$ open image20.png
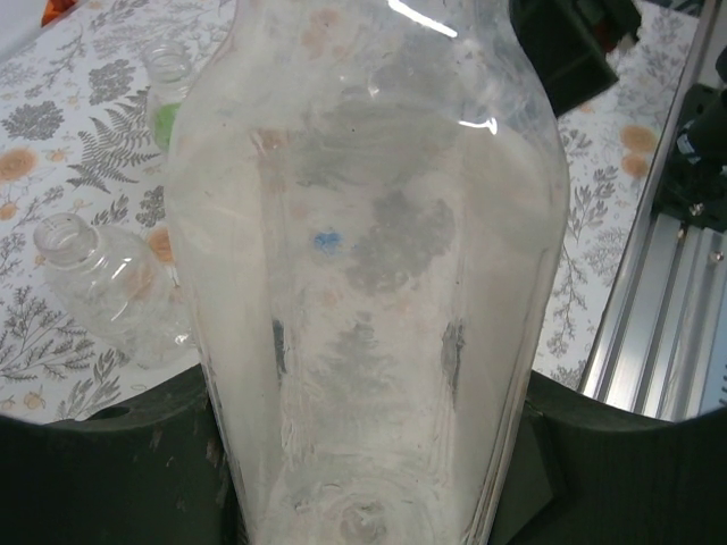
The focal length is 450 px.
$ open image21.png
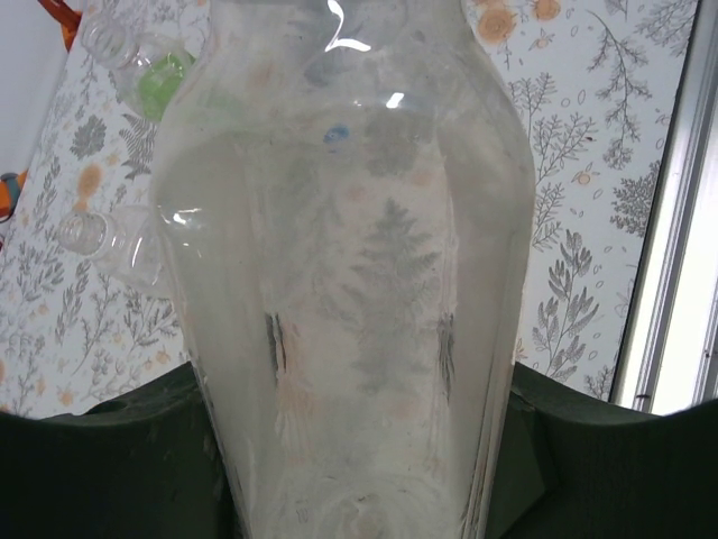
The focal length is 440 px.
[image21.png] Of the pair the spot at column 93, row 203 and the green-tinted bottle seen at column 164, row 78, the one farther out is the spot at column 93, row 203.
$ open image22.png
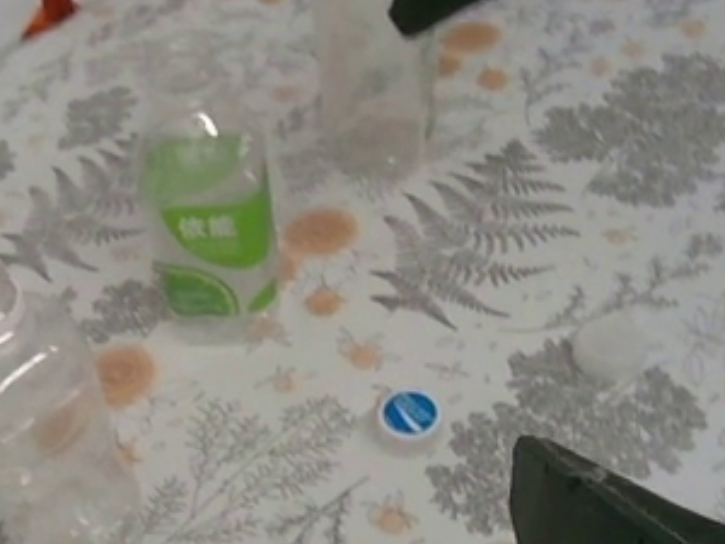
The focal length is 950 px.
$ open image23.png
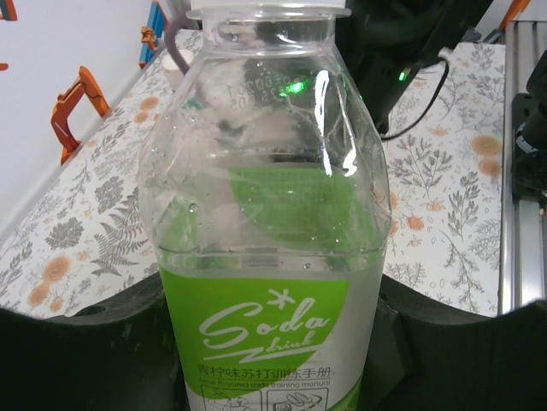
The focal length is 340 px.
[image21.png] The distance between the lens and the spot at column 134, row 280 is 12.1 in.
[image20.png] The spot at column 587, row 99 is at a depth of 9.7 in.
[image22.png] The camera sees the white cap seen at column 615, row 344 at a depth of 18.5 in.
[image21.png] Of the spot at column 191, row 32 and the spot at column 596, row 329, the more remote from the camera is the spot at column 191, row 32.
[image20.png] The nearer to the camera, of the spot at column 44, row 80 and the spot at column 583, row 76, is the spot at column 583, row 76.
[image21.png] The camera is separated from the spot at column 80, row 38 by 23.3 in.
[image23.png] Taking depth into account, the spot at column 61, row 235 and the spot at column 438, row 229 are 22.0 in apart.
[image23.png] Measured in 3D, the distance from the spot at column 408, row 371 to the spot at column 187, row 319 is 1.9 in.
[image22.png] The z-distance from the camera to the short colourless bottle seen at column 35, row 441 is 13.2 in.
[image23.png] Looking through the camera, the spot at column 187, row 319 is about 3.0 in away.
